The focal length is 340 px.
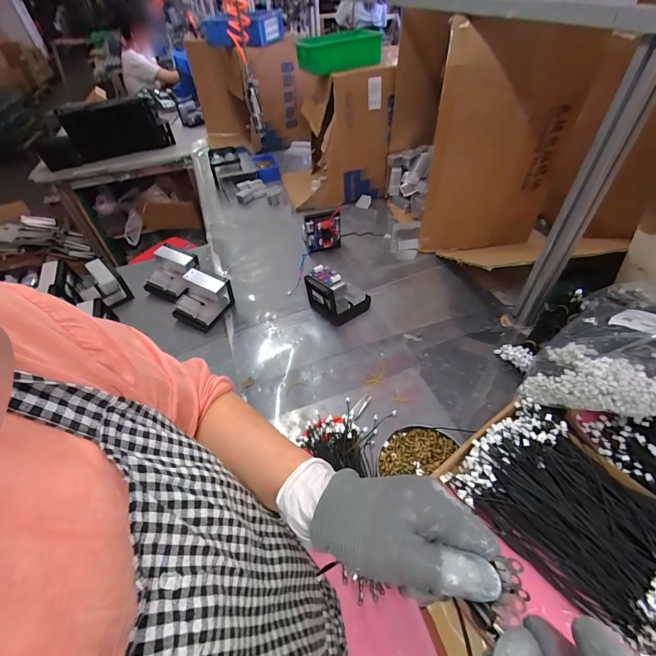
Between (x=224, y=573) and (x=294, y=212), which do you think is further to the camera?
(x=294, y=212)

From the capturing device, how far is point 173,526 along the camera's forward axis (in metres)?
0.18

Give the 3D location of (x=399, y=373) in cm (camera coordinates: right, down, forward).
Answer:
(15.3, 9.6, 72.2)

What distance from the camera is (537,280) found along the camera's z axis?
0.71 meters

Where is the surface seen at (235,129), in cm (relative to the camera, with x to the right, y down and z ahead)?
(-44.7, -96.0, 164.5)

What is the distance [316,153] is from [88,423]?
1.41 meters

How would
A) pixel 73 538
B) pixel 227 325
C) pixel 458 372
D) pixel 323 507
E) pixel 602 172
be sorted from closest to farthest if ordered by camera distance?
pixel 73 538 → pixel 323 507 → pixel 602 172 → pixel 458 372 → pixel 227 325

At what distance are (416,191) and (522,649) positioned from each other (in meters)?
1.16

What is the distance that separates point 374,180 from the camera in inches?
48.89

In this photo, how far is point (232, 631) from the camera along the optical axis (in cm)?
18.9

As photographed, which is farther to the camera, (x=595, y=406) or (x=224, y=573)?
(x=595, y=406)

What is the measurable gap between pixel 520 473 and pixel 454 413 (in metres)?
0.19

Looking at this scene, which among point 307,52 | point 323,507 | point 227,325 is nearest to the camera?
point 323,507

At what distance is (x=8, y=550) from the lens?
0.447 feet

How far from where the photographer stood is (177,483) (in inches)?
8.00

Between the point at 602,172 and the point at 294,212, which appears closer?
the point at 602,172

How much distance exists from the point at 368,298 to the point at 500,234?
495mm

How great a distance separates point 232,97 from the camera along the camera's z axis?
1.52m

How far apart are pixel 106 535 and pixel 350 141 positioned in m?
1.22

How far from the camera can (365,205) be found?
4.097 feet

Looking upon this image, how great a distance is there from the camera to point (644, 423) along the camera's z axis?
54.4 cm

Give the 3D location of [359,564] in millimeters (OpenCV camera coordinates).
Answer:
(19, 144, 207)

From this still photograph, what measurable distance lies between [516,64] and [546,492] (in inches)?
28.74
